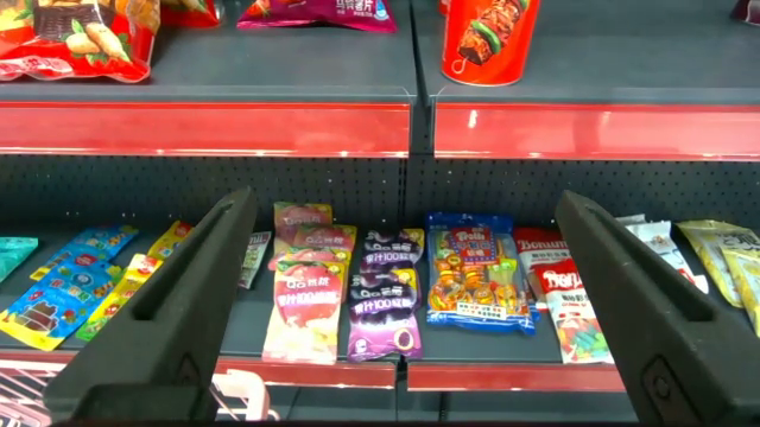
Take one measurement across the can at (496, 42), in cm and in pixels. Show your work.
Real span ≈ 6.2 cm
Edges: (444, 42), (529, 42)
Span in pixels = 529 - 444 = 85 px
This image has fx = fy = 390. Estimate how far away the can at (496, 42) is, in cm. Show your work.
Distance = focal length × real span / span in pixels = 390 × 6.2 / 85 = 28.4 cm
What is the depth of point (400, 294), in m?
0.626
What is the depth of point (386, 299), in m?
0.619
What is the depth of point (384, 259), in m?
0.675
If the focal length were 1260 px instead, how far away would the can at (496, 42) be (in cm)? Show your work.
Distance = focal length × real span / span in pixels = 1260 × 6.2 / 85 = 91.9 cm
